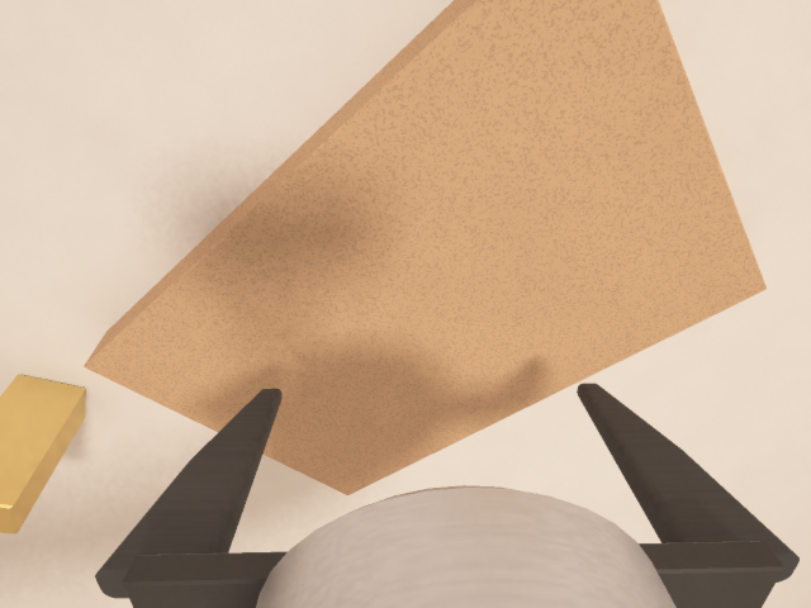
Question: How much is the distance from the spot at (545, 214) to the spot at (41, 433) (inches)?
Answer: 8 in

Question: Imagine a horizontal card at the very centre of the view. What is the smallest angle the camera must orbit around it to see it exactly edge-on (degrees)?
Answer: 50°

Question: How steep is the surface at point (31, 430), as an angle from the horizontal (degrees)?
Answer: 90°

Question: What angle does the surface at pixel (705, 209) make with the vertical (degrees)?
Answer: 90°

